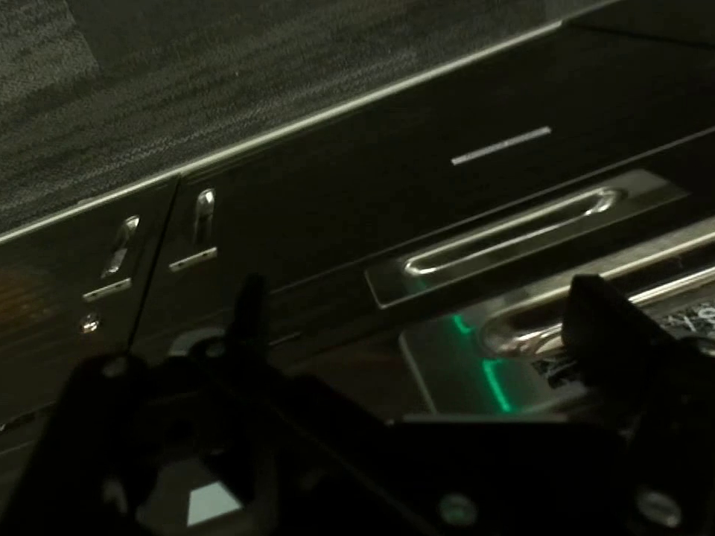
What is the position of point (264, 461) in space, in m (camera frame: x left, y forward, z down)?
(0.016, 0.095, 0.034)

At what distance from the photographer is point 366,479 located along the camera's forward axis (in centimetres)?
7.3

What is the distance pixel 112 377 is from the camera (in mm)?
99

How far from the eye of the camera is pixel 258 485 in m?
0.10

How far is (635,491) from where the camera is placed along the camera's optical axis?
72 mm

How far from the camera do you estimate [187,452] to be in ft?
0.37

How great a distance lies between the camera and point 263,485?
9.7 centimetres

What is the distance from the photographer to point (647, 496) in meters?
0.07

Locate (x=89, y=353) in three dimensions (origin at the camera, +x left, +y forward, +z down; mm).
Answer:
(221, 437, 71)

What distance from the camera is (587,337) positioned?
6.07 inches

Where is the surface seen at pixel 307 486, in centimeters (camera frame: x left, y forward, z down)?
(0.8, 8.5, 3.4)

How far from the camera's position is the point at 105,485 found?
0.248 ft
